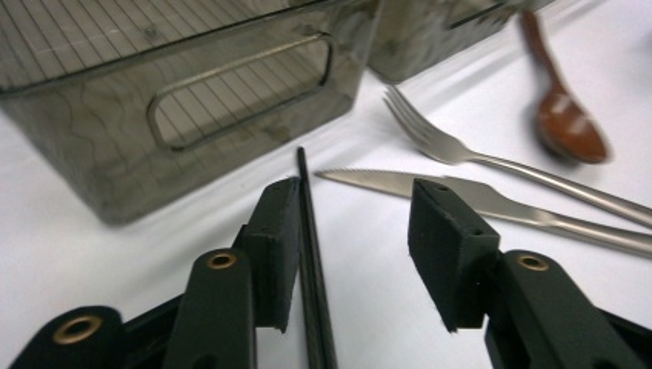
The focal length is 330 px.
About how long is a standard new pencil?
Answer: A standard new pencil is about 19 centimetres long.
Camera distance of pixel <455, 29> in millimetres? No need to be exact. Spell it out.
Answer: Two hundred twenty-six millimetres
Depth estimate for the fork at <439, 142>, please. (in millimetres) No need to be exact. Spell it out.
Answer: Two hundred two millimetres
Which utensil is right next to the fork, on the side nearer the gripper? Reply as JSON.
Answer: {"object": "knife", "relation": "next to", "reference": "fork"}
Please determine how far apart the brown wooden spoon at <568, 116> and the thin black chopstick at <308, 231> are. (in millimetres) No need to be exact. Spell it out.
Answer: One hundred eighty-two millimetres
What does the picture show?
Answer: A black two-fingered gripper is above a white surface with utensils and see-through grey bins on it.
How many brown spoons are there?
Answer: Just one
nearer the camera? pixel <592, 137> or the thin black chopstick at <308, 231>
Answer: The thin black chopstick at <308, 231>
